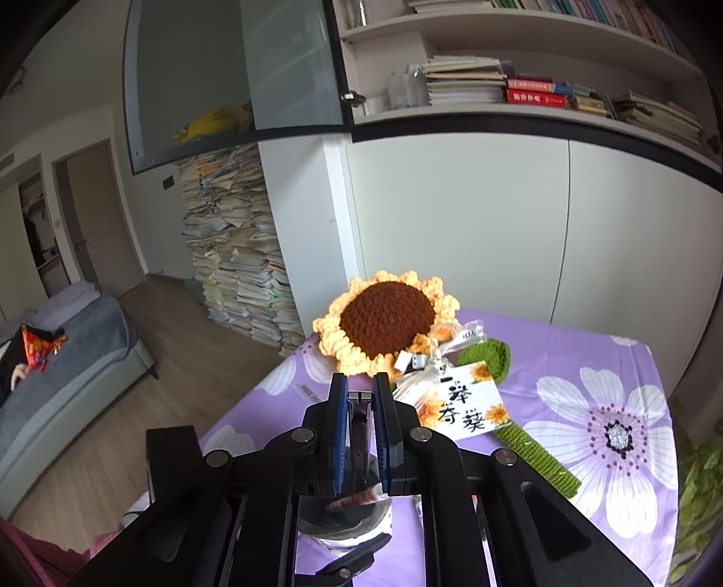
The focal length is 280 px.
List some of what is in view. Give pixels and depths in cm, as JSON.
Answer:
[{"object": "cup", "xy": [357, 524], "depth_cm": 12.2}]

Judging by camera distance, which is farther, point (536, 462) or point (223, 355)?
point (223, 355)

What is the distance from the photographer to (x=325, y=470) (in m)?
0.07

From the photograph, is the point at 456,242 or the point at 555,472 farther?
the point at 456,242

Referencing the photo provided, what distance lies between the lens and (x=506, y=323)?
1.330 ft

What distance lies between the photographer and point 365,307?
0.37 m

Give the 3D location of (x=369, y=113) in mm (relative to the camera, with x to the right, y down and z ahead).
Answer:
(27, -512, 600)

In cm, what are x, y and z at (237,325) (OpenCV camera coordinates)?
(-66.2, 9.2, 142.2)

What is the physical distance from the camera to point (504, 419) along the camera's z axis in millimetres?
235

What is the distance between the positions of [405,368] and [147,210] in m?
3.12

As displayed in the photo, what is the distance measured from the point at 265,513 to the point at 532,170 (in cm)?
62.4

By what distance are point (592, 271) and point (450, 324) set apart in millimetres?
435

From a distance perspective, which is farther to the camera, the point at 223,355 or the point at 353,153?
the point at 223,355

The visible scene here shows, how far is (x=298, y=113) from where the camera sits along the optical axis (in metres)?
0.46

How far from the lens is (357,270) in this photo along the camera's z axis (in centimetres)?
77.8

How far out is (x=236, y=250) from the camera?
3.645 ft

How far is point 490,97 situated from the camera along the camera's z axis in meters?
0.43

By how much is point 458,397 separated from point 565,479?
0.15m
